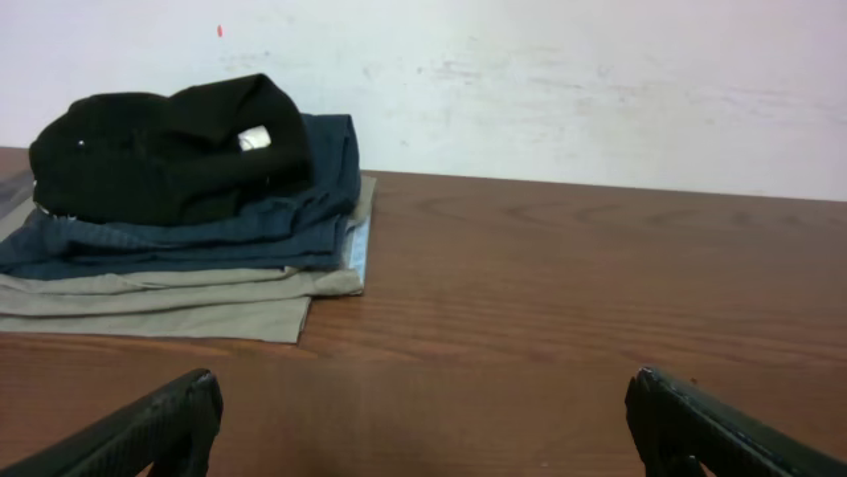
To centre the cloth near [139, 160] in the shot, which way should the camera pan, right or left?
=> Left
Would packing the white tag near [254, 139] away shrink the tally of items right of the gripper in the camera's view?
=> No
